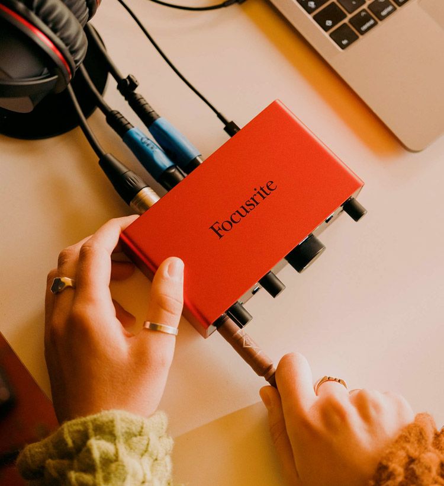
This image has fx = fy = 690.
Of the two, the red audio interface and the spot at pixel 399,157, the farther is the spot at pixel 399,157.
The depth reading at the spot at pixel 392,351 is 18.9 inches.
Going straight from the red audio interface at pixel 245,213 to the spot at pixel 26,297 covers 6.4 inches.
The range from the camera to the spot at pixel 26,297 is 18.8 inches.
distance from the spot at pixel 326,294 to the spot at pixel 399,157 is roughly 4.6 inches
